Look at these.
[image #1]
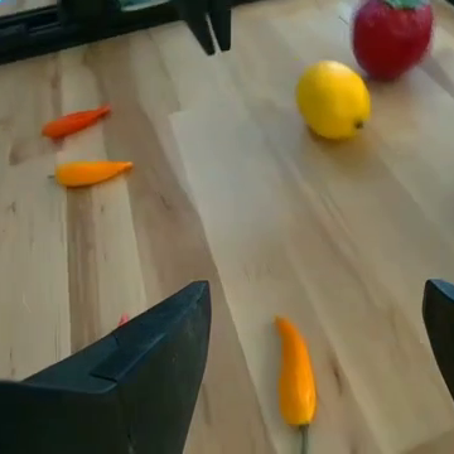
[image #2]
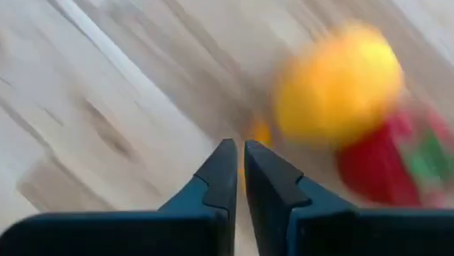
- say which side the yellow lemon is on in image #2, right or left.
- right
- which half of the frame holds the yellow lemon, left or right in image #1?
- right
